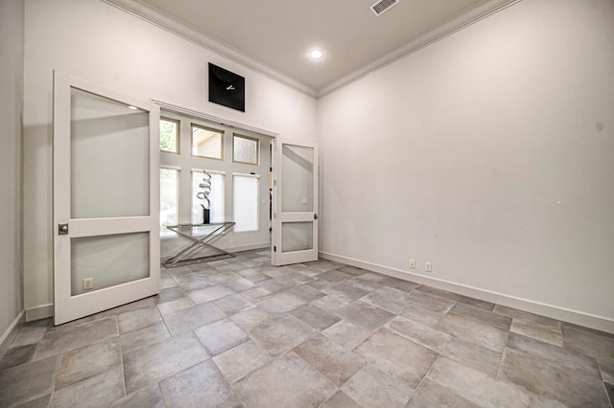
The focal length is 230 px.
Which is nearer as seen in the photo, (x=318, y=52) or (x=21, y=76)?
(x=21, y=76)

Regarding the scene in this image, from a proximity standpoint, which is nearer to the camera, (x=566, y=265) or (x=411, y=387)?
(x=411, y=387)

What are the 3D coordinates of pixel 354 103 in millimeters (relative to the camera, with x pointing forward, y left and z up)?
(4164, -877, 1851)

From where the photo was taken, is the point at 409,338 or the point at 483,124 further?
the point at 483,124

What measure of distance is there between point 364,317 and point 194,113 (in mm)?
3421

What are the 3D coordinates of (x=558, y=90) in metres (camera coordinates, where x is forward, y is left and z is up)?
(2.32, -2.59, 1.17)

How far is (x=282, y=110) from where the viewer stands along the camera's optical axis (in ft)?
14.1

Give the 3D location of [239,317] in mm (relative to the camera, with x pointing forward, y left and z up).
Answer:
(2305, 691, -1161)

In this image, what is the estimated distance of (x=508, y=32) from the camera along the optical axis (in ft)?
8.43

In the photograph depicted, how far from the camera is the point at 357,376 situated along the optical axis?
1.52m

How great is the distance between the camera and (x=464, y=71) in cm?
290

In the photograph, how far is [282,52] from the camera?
359cm

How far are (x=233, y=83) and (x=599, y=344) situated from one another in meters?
5.08

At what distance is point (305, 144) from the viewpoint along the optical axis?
443cm

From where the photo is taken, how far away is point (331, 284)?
3232 millimetres

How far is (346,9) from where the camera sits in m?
2.76

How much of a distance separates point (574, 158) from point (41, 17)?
17.9ft

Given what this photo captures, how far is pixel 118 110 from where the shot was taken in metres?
2.60

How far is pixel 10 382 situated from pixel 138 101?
264 cm

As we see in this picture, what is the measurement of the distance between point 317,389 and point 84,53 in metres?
3.87

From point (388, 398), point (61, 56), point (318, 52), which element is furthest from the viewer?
point (318, 52)

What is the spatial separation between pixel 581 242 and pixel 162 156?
6.11 meters

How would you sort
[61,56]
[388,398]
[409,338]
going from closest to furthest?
[388,398] < [409,338] < [61,56]
